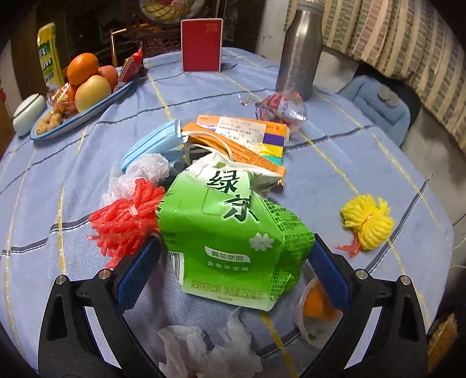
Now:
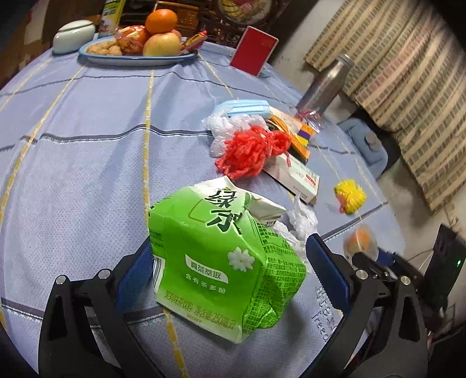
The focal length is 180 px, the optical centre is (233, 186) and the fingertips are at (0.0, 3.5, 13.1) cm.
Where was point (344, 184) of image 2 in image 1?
[354, 208]
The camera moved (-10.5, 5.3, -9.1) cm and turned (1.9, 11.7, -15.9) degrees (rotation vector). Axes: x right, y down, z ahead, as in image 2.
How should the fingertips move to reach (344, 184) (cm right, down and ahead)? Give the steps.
Match in image 1: (354, 208)
Lens distortion: too large to triangulate
Depth ≈ 24.6 cm
Right of the camera ≈ 17.5 cm
Down from the camera ≈ -0.3 cm
From the fingertips = (right, down, depth) - fingertips = (17.5, -0.3, 24.6) - (0.0, 3.5, 13.1) = (17.5, -3.8, 11.5) cm
Between the fingers? no
